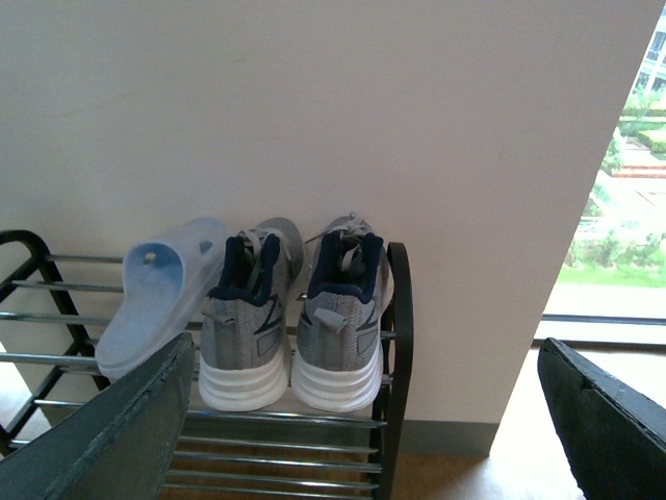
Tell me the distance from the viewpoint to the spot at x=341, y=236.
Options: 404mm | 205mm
404mm
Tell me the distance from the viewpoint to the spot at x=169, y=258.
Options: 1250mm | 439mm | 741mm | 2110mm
439mm
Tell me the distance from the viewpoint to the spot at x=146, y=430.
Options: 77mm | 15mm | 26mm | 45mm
77mm
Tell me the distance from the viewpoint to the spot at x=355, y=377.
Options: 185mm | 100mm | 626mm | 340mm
340mm
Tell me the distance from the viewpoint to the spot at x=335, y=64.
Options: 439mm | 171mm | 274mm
439mm
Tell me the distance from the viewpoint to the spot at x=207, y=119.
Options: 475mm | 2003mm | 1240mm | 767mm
475mm
